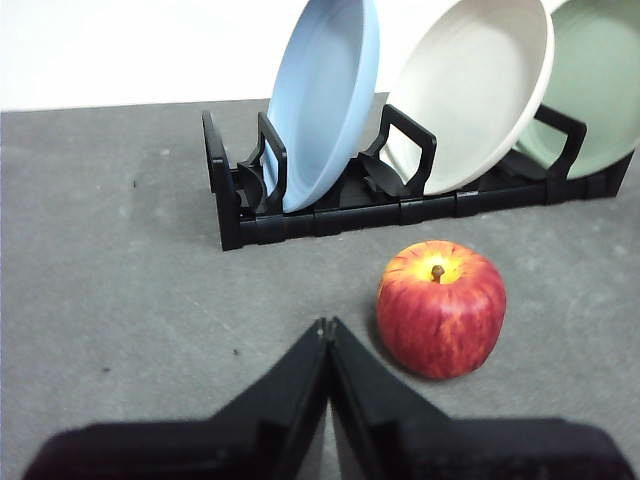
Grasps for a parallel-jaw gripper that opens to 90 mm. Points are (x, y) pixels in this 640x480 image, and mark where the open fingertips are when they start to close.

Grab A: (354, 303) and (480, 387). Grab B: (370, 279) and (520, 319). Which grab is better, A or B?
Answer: B

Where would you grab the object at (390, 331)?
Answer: [[361, 294], [518, 332]]

